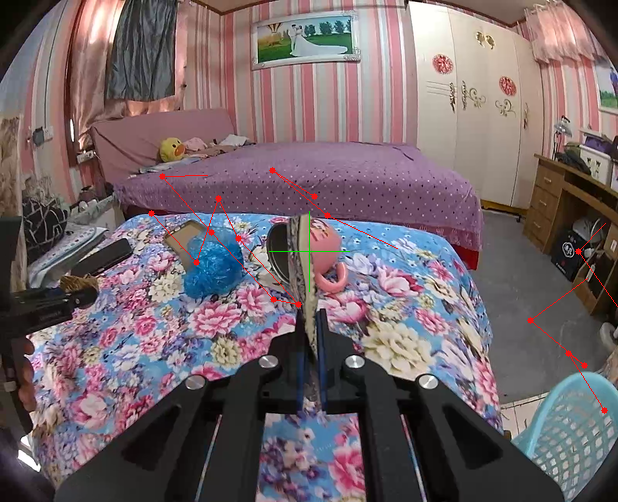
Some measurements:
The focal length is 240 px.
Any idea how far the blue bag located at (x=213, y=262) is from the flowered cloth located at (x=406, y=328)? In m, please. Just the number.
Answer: 0.22
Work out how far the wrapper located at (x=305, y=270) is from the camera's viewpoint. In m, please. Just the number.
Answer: 0.10
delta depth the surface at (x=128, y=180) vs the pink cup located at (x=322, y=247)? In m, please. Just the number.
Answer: 0.97
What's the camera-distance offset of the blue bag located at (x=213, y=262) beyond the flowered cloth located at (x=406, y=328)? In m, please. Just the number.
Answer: 0.05
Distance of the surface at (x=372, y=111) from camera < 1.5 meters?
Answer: no
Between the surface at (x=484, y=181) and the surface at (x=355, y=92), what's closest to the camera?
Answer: surface at (x=484, y=181)
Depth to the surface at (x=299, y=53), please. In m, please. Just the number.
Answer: 2.11
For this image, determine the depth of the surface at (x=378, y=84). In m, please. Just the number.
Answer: 2.16
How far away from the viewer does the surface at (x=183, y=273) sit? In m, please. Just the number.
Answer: 0.32
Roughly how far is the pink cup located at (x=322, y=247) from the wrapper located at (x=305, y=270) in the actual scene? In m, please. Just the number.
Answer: 0.17
